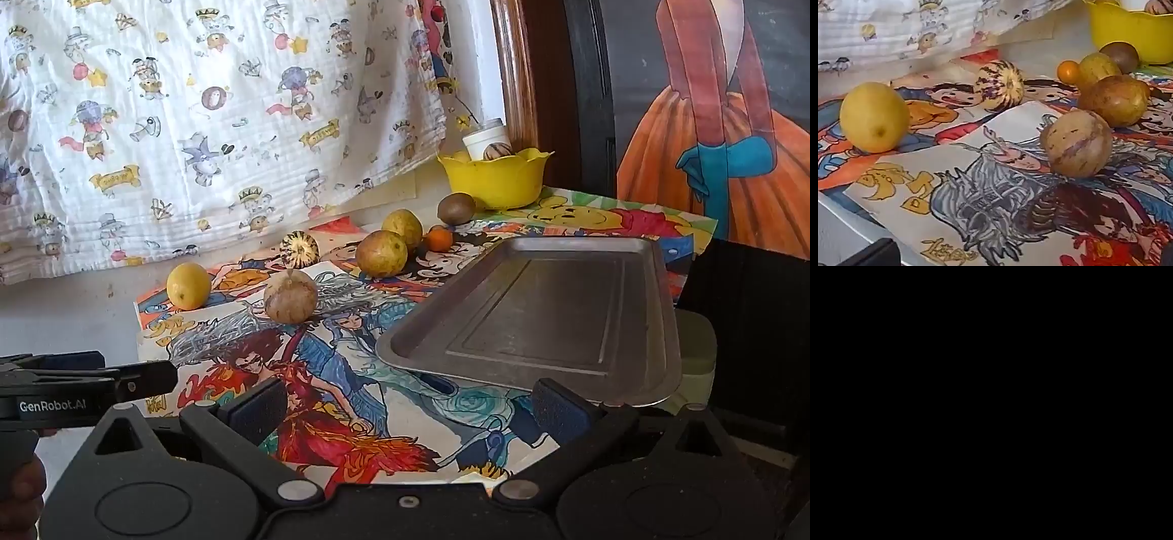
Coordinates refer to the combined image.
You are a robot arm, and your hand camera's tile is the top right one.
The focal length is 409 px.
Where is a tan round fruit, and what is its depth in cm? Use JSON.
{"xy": [1078, 144], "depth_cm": 27.7}
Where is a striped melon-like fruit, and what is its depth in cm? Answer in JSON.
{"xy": [998, 86], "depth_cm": 39.1}
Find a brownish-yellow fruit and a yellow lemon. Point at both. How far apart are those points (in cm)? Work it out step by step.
Brownish-yellow fruit: at (1118, 100), depth ≈ 37.7 cm
Yellow lemon: at (874, 116), depth ≈ 28.5 cm
Gap across the image ≈ 19.9 cm
Depth gap = 37.7 − 28.5 = 9.2 cm
Straight-line distance = √(gap across the image² + depth gap²) = √(19.9² + 9.2²) = 21.9 cm
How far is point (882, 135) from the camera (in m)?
0.287
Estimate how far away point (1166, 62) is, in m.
0.680
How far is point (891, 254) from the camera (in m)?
0.121
